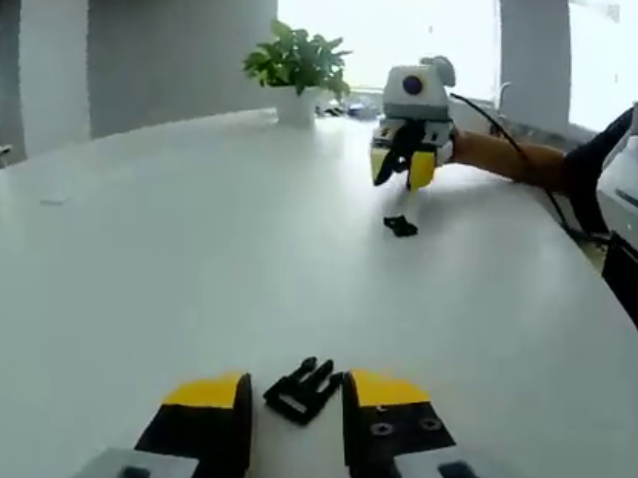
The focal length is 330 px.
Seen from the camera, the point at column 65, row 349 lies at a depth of five inches.
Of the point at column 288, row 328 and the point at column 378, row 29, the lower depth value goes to the point at column 288, row 328.
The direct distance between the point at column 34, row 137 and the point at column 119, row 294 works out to one hundred six inches.
